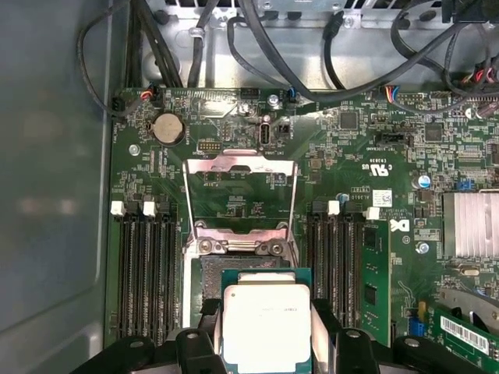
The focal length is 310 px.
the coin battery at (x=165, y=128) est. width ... 23 millimetres
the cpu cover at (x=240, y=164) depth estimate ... 201 millimetres
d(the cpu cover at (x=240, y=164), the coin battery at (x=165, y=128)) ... 56 millimetres
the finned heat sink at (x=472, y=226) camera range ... 191 millimetres
